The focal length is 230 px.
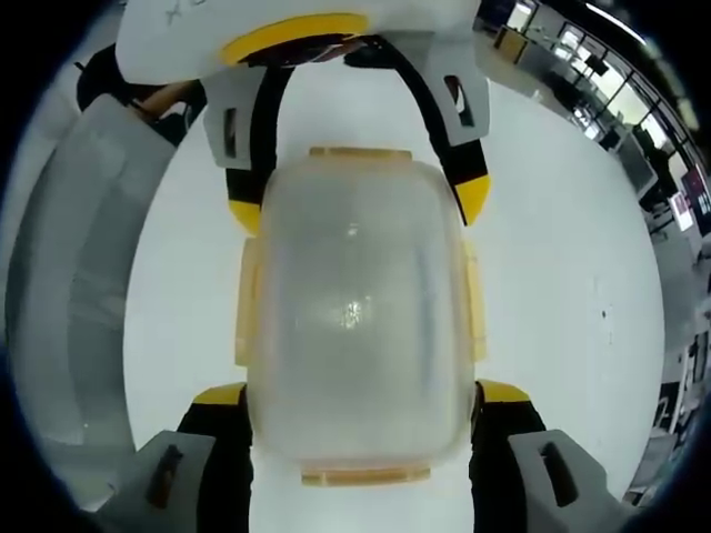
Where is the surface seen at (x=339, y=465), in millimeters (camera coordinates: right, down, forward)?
(-10, 97, 89)

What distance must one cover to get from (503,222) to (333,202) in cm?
18.7

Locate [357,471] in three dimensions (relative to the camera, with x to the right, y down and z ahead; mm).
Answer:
(-1, 100, 88)

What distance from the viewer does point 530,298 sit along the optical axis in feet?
0.617

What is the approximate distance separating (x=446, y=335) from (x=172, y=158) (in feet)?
1.180

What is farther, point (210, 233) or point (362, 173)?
point (210, 233)

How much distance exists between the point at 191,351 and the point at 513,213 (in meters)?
0.345

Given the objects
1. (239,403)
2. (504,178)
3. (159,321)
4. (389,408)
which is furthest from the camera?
(504,178)

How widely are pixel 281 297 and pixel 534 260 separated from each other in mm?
244

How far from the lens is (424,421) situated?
0.314ft

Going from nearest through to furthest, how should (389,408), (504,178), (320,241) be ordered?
(389,408) → (320,241) → (504,178)

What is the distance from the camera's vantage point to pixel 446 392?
0.101 m

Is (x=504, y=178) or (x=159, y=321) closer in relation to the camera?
(x=159, y=321)

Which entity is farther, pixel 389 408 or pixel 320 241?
pixel 320 241

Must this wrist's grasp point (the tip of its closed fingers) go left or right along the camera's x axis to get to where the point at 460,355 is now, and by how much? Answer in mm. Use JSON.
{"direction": "right", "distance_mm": 41}

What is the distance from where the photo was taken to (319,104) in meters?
0.242

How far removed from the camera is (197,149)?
21.5 centimetres

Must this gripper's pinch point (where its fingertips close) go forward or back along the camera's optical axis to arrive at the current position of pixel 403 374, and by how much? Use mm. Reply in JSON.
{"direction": "back", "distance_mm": 24}

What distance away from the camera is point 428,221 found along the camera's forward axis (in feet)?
0.411

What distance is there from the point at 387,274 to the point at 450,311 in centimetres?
3.8

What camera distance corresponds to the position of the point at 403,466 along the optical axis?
0.088 m

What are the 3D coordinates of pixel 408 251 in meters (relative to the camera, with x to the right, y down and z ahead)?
(0.026, -0.011, 0.121)

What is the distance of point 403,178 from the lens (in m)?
0.130

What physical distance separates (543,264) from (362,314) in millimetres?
222

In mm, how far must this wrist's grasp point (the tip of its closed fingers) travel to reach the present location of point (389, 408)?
31

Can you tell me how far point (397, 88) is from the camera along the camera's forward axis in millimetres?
267

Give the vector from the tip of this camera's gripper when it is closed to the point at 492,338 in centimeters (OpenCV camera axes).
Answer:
(10.4, 0.1, 4.7)
